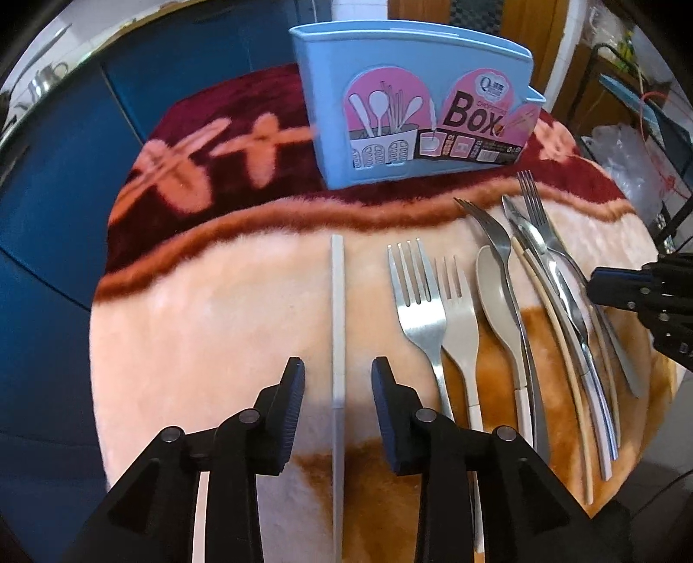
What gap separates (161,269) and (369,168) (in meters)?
0.16

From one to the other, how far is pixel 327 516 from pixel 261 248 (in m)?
0.15

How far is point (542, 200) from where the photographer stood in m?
0.16

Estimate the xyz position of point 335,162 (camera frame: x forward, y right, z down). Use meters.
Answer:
(0.158, -0.003, -0.086)

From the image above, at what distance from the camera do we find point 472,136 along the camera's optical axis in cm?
14.7

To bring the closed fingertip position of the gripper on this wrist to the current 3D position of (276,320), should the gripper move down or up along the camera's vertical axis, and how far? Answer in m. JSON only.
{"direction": "up", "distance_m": 0.022}

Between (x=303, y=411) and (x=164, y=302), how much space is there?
109 millimetres

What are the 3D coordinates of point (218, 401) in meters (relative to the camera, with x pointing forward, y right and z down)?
(0.120, -0.063, 0.054)

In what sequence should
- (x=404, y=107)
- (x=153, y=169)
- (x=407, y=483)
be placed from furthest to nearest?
(x=153, y=169) > (x=404, y=107) > (x=407, y=483)

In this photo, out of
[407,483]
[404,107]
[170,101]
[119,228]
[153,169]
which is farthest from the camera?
[170,101]

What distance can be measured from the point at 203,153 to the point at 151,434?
23.4cm

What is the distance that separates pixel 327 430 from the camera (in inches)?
4.47

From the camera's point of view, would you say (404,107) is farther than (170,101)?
No

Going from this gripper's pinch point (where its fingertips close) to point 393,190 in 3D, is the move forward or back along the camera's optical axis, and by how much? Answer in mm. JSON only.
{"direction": "forward", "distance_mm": 37}

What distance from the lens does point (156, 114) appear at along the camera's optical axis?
0.41 meters

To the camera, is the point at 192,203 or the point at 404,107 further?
the point at 192,203

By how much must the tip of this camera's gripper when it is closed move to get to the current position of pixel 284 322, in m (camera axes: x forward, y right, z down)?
(0.004, -0.029, -0.021)

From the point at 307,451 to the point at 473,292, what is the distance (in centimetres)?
11.9

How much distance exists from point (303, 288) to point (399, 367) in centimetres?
6.4

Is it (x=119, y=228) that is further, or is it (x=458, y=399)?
(x=119, y=228)

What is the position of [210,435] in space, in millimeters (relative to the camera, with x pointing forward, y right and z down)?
(66, -39, 42)

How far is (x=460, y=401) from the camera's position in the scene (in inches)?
4.50

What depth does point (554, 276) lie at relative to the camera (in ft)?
0.44

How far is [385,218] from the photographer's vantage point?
0.16 m

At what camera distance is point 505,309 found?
0.411ft

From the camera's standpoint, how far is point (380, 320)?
5.22 inches

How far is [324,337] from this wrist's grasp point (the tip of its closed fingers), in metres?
0.02
